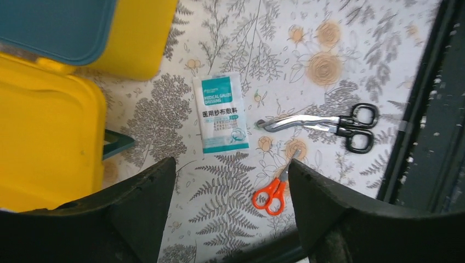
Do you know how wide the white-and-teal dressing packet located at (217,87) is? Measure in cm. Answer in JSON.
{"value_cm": 5.8}

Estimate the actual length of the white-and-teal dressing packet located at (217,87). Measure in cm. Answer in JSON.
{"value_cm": 9.6}

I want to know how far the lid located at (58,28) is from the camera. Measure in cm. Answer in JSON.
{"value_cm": 19.7}

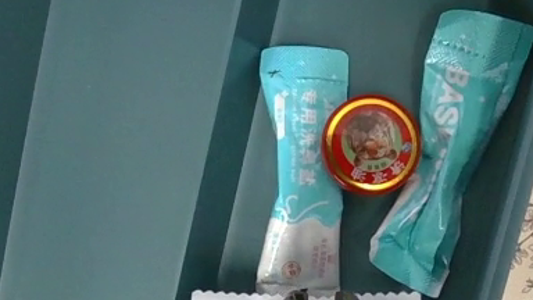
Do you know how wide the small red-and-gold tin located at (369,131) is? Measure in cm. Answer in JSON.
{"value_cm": 2.5}

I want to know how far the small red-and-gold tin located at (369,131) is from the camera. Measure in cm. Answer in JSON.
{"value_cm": 15.6}

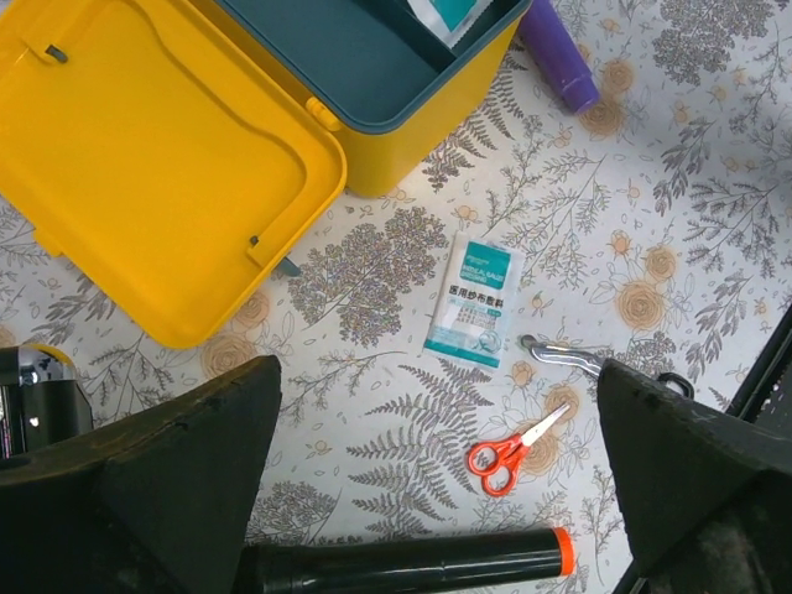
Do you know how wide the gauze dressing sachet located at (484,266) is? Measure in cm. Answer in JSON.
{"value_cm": 5.9}

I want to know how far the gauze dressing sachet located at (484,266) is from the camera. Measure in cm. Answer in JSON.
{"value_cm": 42.4}

